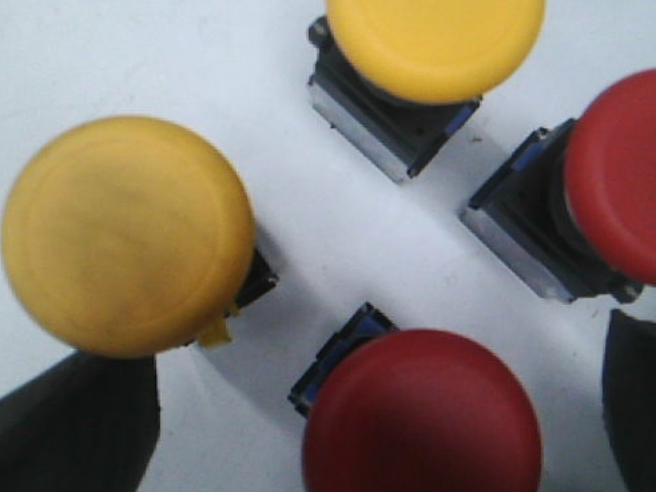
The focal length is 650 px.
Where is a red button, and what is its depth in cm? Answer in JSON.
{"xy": [424, 443], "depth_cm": 10.2}
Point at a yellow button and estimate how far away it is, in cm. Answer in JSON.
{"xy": [127, 231], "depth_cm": 10.1}
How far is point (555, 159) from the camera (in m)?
0.15
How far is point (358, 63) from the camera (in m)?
0.11
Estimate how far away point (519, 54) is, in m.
0.11
